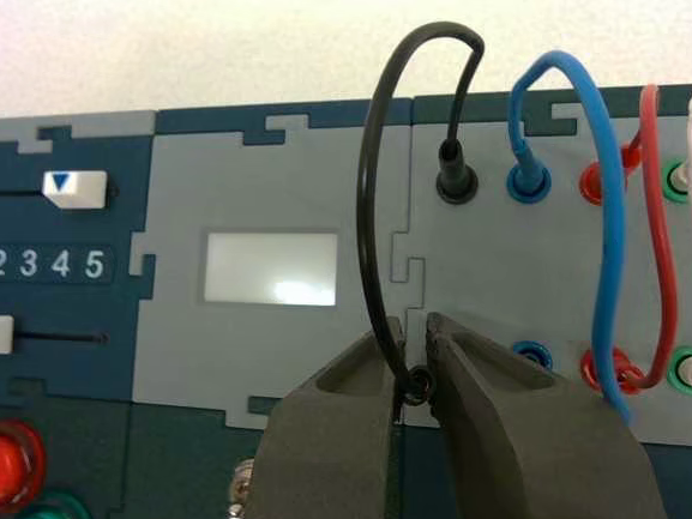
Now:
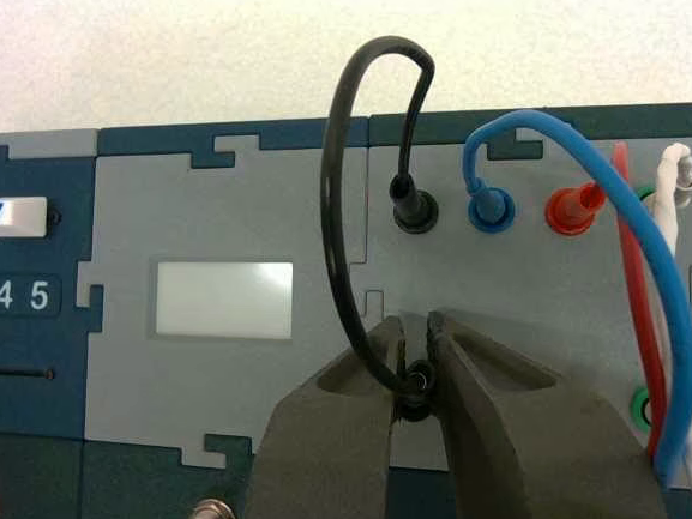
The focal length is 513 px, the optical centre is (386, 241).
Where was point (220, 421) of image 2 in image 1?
[263, 384]
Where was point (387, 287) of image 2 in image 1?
[429, 255]
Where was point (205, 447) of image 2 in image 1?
[249, 409]
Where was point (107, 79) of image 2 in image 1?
[152, 79]
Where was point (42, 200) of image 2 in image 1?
[103, 174]
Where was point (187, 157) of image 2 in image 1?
[239, 135]
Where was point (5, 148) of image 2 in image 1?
[68, 128]
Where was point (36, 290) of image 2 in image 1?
[92, 259]
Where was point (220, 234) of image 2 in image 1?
[268, 206]
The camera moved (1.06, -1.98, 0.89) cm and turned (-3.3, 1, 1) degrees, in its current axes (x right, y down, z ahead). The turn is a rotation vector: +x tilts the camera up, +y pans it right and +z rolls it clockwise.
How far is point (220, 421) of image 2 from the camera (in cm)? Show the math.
In image 1: (263, 384)
Lens distortion: small
Corrected for the turn = (263, 384) rotated by (3.3, -1, -1) degrees = (258, 355)
Shift in y = 355 - 421 = -66 px
Pixels from centre = 355 - 241 = 114 px
Depth = (focal length × move down - pixels from centre × move ahead) / shift = (513 × (-1.98) - 114 × 0.89) / (-66) = (-1015.74 - 101.46) / (-66) = -1117.2 / (-66) = 16.9 cm
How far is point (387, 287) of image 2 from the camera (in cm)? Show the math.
In image 1: (429, 255)
Lens distortion: small
Corrected for the turn = (429, 255) rotated by (3.3, -1, -1) degrees = (420, 225)
Shift in y = 225 - 287 = -62 px
Pixels from centre = 225 - 241 = -16 px
Depth = (focal length × move down - pixels from centre × move ahead) / shift = (513 × (-1.98) - (-16) × 0.89) / (-62) = (-1015.74 - (-14.24)) / (-62) = -1001.5 / (-62) = 16.2 cm
